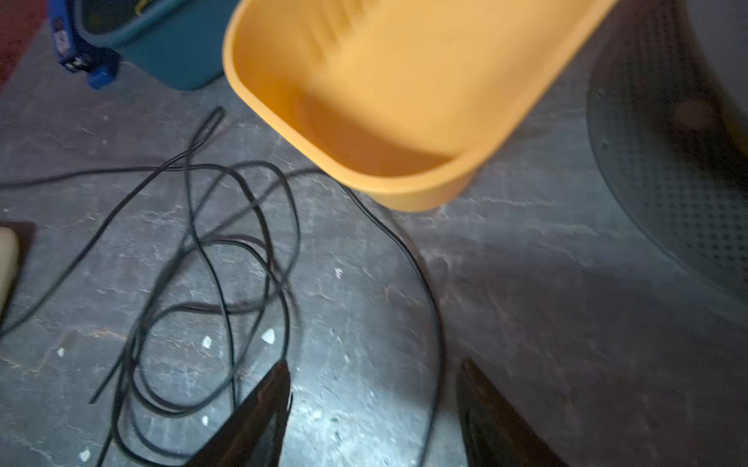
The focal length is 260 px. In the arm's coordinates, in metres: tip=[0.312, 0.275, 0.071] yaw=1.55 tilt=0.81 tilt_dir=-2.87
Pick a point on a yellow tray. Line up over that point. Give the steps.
Yellow tray: at (396, 88)
Where the gripper would land: (397, 353)
Offset right in the picture ≈ 0.008 m
Offset up in the picture ≈ 0.162 m
Picture right, in the arm's axes = (cos(yaw), sin(yaw)) = (cos(1.55), sin(1.55)) = (0.021, 1.000)
Picture up, in the arm's axes = (-sin(yaw), cos(yaw)) = (-1.000, 0.021)
Move = offset right × picture right + offset up × picture up = 0.008 × (0.021, 1.000) + 0.162 × (-1.000, 0.021) = (-0.162, 0.011) m
Target = tip + move = (0.312, 0.275) + (-0.162, 0.011) = (0.150, 0.286) m
Length of the move = √((-0.162)² + 0.011²) = 0.162 m
Lined up to begin with (within 0.02 m)? 0.162 ≥ 0.02, so no
